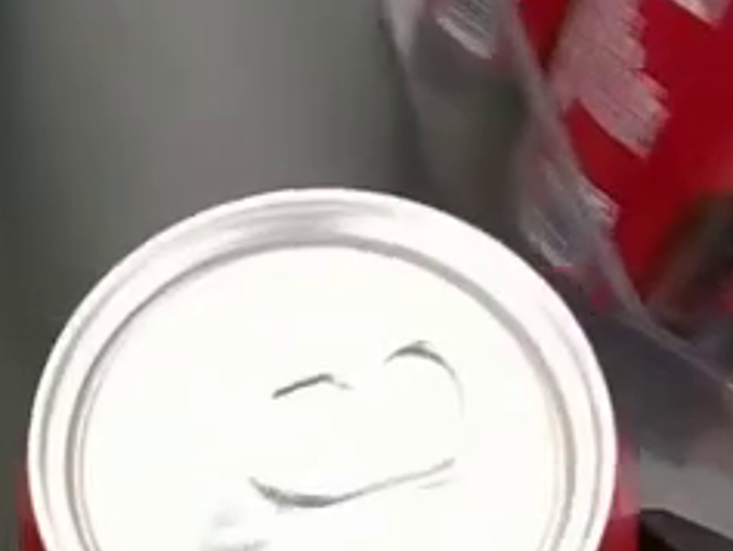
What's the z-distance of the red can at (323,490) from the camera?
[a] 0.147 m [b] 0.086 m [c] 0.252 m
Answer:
[b] 0.086 m
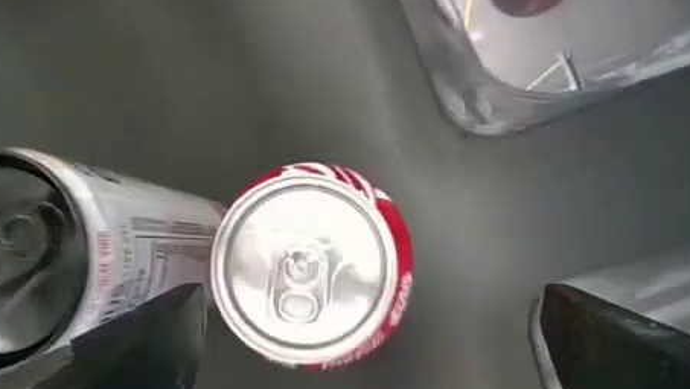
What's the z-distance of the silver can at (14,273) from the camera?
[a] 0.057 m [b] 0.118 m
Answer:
[b] 0.118 m
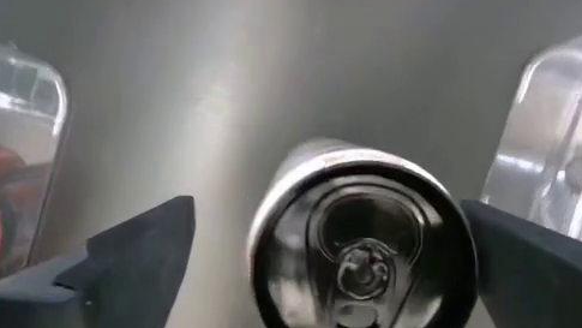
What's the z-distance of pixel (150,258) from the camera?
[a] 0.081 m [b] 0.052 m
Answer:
[a] 0.081 m
